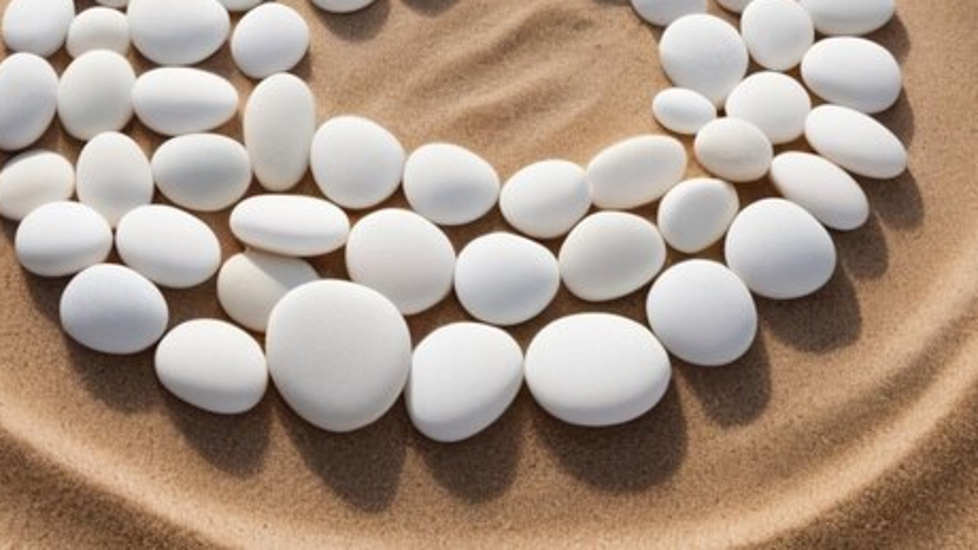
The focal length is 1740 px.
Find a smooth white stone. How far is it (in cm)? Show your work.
Pixel: (339, 353)
Edges: (300, 287), (375, 421)
Span in pixels = sqrt((375 - 300)**2 + (421 - 287)**2) = 154 px
Actual span ~ 4.6 cm
Depth = focal length * actual span / span in pixels = 1740 * 4.6 / 154 = 52.0 cm
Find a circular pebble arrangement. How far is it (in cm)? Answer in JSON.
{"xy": [547, 207], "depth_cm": 56.3}
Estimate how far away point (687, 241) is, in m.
0.558
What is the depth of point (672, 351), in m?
0.537
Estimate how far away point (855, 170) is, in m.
0.577
